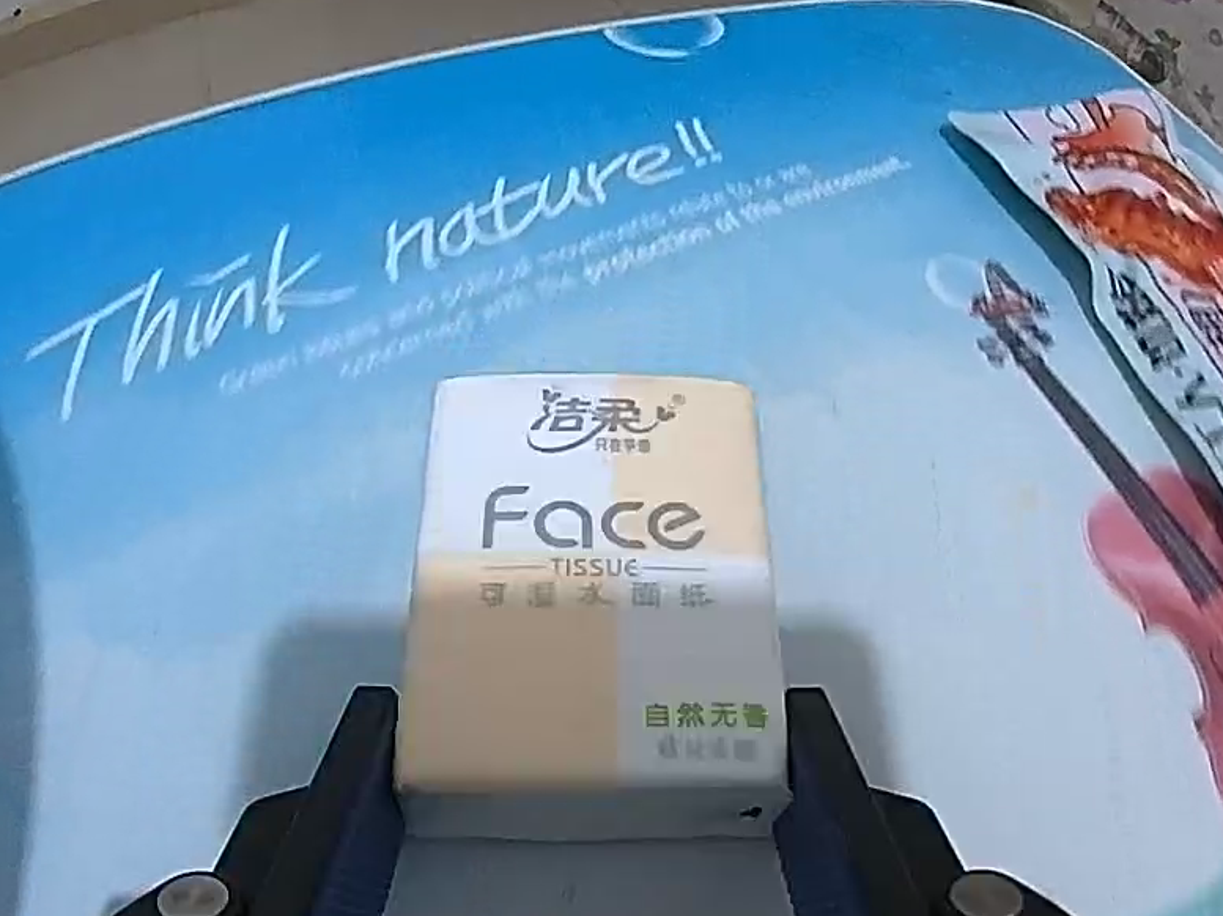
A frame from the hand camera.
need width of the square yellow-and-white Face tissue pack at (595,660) 0.044 metres.
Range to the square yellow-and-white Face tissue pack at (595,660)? 0.112 metres.
